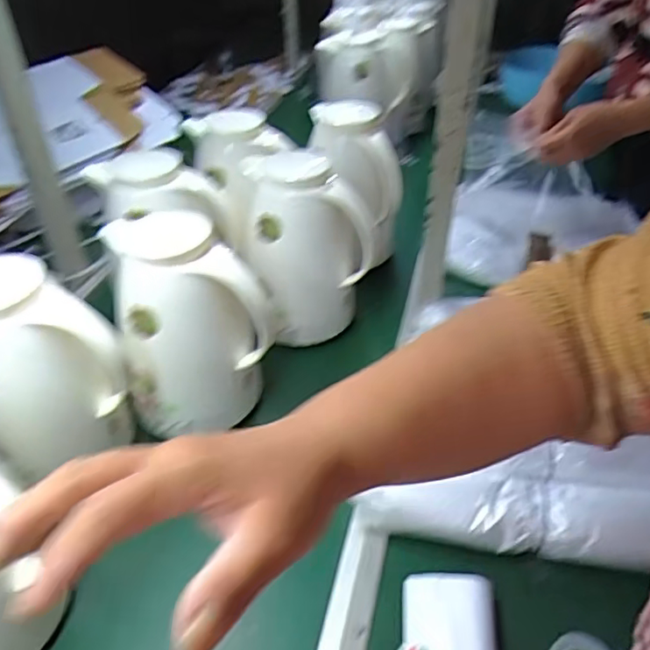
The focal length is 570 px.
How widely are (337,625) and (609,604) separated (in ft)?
0.90

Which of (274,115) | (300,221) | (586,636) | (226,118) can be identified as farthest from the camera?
(274,115)

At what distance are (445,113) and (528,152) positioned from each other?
1.622ft

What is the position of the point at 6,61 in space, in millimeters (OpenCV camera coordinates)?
(-423, -350, 741)

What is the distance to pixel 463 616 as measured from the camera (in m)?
0.52

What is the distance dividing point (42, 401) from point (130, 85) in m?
0.87

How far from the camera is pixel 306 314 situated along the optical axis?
809mm

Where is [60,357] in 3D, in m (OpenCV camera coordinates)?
(-0.256, 0.032, 0.548)

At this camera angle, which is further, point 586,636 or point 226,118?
point 226,118

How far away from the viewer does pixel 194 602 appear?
20.1cm

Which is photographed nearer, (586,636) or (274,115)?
(586,636)

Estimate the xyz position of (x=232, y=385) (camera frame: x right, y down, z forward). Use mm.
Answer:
(-110, 71, 679)

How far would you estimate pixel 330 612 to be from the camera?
21.43 inches

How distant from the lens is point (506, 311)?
33.9cm

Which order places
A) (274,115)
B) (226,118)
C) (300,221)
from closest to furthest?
(300,221) → (226,118) → (274,115)

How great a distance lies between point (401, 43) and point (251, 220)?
87.7 cm

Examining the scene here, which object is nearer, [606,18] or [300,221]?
[300,221]

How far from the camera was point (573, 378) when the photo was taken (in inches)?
13.07

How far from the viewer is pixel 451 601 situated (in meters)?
0.53

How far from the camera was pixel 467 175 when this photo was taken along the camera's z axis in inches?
40.76

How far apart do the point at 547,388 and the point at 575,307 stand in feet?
0.16

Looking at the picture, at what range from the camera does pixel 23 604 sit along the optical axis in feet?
0.67

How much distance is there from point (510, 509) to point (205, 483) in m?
0.44
